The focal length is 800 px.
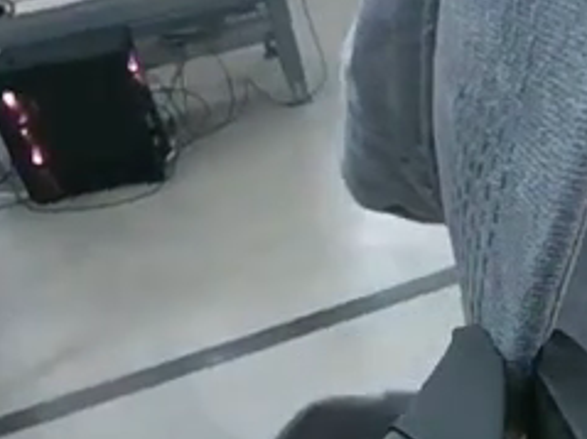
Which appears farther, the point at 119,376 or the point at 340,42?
the point at 340,42

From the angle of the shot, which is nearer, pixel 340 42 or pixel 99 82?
pixel 99 82

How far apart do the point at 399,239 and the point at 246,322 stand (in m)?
0.501

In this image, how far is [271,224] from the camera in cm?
254.5

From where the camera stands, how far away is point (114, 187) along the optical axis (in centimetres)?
296.5

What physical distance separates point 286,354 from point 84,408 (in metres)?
0.498

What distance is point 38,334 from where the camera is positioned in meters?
2.358

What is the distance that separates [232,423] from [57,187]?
138.9cm

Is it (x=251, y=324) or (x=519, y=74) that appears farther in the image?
(x=251, y=324)

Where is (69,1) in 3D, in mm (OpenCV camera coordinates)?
(-780, -785, 3077)

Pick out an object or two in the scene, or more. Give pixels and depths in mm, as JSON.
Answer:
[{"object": "grey hat", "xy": [507, 57], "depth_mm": 105}]

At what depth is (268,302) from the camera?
2229mm

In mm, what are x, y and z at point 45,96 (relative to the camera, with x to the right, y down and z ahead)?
(-782, -397, 2787)

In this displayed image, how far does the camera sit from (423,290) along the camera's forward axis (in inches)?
82.99

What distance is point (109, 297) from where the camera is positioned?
95.35 inches

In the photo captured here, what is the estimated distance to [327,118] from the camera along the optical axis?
10.019 feet

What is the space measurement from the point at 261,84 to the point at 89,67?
837mm

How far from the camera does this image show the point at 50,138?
286.5 centimetres
